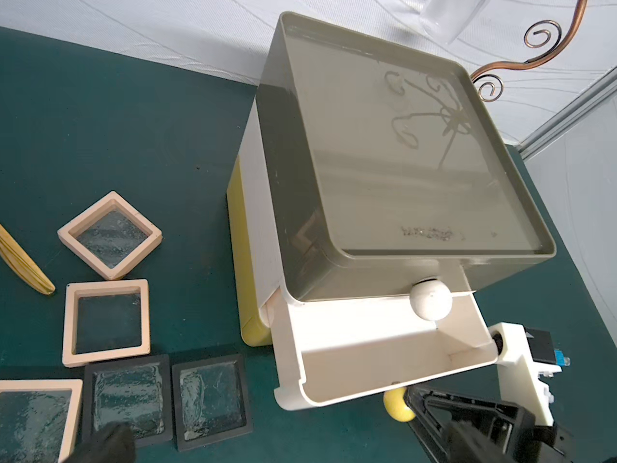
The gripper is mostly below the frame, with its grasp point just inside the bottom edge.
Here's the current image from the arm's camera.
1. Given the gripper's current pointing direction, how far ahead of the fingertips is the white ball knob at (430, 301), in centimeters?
12.5 centimeters.
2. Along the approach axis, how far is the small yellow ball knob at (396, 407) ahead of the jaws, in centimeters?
12.4 centimeters.
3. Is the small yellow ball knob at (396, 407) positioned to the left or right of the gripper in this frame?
Right.
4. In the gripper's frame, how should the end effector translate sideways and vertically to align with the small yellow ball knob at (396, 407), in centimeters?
8.7 centimeters to the right; 13.1 centimeters down.
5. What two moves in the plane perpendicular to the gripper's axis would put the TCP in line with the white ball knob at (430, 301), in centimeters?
9.6 centimeters to the right; 3.5 centimeters down.
